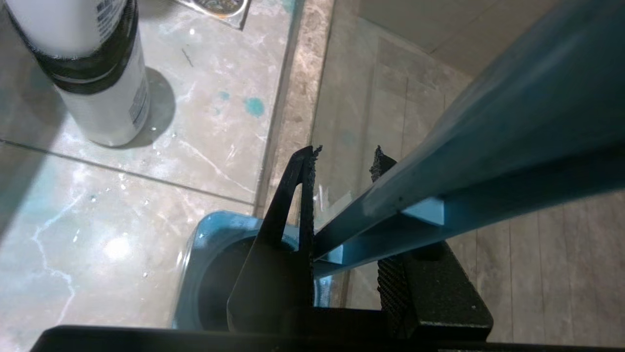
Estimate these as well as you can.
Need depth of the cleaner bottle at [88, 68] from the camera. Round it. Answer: 22 cm
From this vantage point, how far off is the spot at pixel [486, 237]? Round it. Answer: 53 cm
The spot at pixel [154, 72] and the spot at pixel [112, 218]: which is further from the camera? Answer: the spot at pixel [154, 72]
